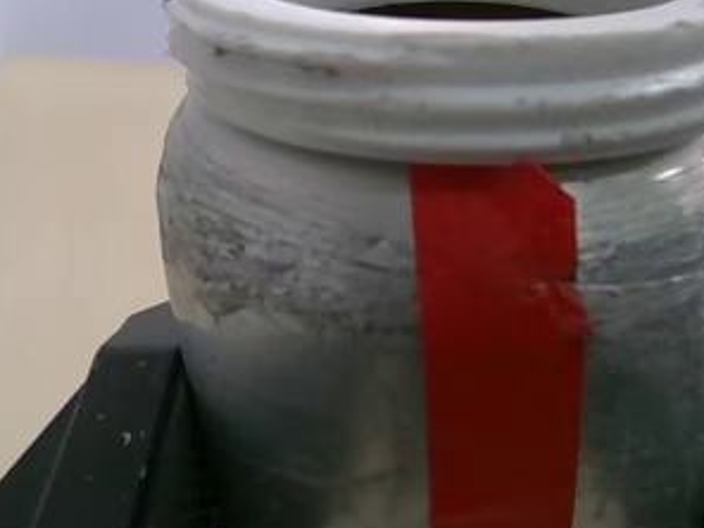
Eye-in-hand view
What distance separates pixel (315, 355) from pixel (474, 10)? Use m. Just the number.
0.035
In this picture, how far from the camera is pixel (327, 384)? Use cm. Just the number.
6.1
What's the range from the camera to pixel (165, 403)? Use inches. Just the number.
2.8
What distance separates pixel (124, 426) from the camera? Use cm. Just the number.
6.9
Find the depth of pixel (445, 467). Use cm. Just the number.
6.1
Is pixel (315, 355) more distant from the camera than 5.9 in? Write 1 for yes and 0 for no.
0
